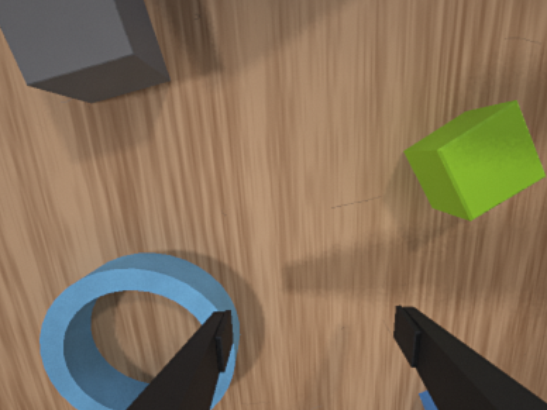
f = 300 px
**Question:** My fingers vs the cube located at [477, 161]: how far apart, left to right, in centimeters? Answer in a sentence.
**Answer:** In the left-right direction, the cube located at [477, 161] is displaced from the claw by 6.8 centimeters to the right.

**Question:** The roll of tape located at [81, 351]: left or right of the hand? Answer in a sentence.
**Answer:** To center on the roll of tape located at [81, 351], the arm must translate left.

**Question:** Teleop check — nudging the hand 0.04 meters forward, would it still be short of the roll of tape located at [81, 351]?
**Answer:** No

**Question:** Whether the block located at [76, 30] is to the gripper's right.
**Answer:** No

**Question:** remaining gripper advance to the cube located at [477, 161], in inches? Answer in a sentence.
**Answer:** Ignoring sideways offset, the cube located at [477, 161] is ahead of the fingertips along the gripper's axis by 0.5 inches.

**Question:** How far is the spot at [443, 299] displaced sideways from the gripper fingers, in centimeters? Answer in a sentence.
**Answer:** The horizontal offset in the image from the tool tip to the spot at [443, 299] is 8.4 centimeters to the right.

